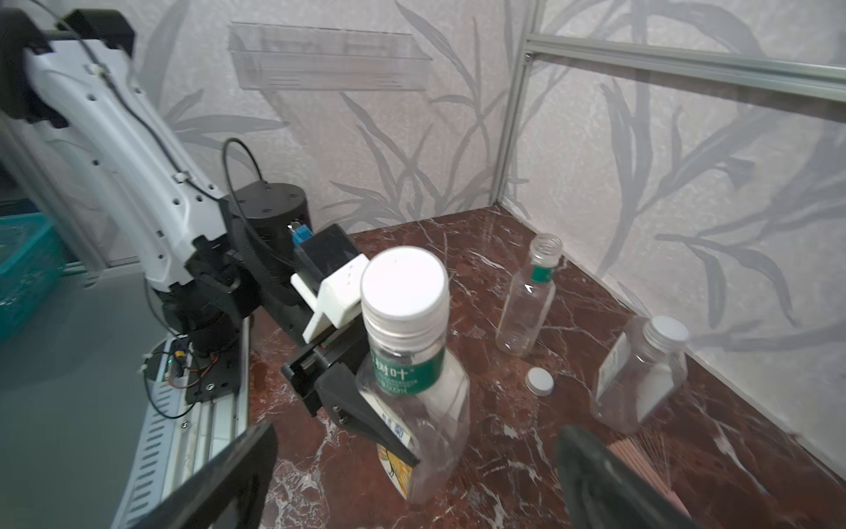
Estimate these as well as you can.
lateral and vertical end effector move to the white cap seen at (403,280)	Left: 0.2 inches; up: 1.0 inches.
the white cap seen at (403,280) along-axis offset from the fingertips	2.1 inches.
